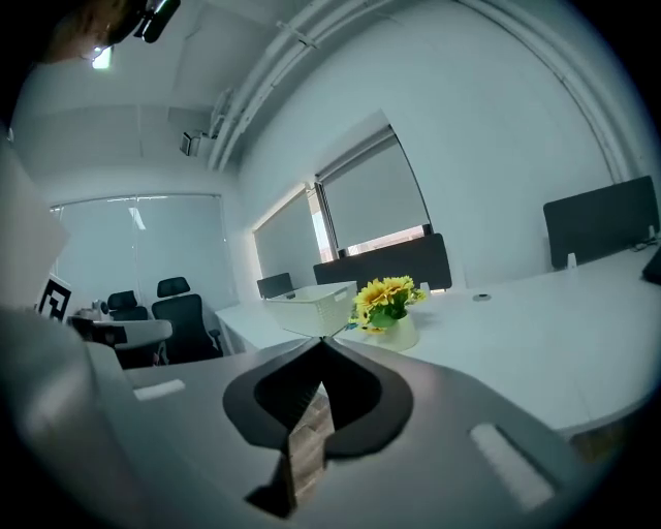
**Is the small pale pot at pixel (400, 331) at a shallower depth than the point at (403, 203)?
(A) No
(B) Yes**
(B)

**Now find how far the point at (337, 213) is from the point at (403, 203).
(A) 0.294m
(B) 0.509m
(C) 0.881m
(D) 0.170m**
(B)

**Who's closer to the camera, the point at (376, 324) or the point at (310, 194)?
(A) the point at (376, 324)
(B) the point at (310, 194)**
(A)

**Relative to the camera, is the point at (337, 213) nearer than the point at (234, 301)?
(A) Yes
(B) No**
(A)

**Is the distance from the camera to the point at (444, 308) smaller than the distance from the camera to the point at (437, 252)?
(A) Yes
(B) No**
(A)

**The small pale pot at pixel (400, 331) is how far from the point at (234, 301)?
(A) 2.080m
(B) 3.366m**
(A)

**Tell me how far it is between the point at (444, 308) and the point at (310, 194).
(A) 2.410m
(B) 0.374m
(C) 1.296m
(D) 0.696m**
(C)

